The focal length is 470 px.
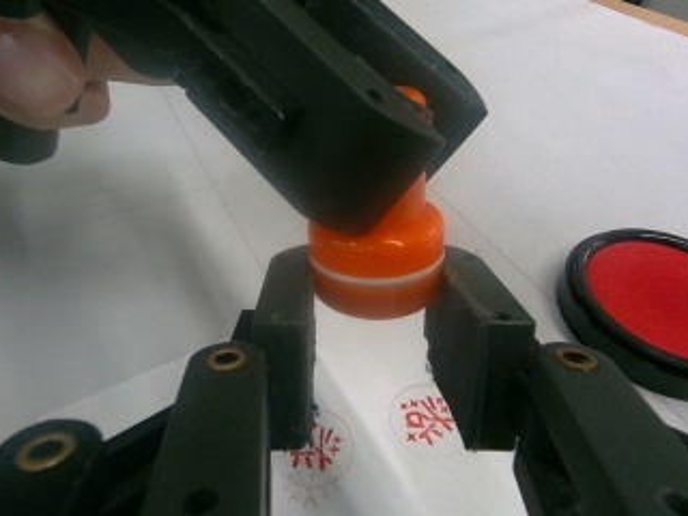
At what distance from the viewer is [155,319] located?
0.551 feet

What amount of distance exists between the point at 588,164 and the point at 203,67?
214mm

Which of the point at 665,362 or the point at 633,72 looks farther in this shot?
the point at 633,72

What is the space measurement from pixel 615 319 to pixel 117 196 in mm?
211

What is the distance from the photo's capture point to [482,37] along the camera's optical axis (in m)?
0.36

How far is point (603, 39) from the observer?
365 millimetres

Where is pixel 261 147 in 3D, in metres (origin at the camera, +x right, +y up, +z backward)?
(-0.017, 0.023, -0.095)

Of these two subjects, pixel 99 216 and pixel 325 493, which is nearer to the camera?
pixel 325 493

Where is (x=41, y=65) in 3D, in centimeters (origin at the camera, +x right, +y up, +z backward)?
(-7.5, 4.8, -11.3)

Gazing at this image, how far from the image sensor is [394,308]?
87mm

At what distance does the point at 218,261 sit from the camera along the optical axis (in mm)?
188

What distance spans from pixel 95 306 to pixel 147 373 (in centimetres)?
3.9

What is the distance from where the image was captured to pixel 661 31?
1.241 feet

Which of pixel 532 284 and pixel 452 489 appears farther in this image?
pixel 532 284

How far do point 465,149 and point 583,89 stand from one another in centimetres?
11.6

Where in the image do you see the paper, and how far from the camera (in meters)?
(381, 377), 0.153 meters

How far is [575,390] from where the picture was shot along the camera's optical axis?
62 millimetres

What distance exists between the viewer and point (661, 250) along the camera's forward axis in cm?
18.1
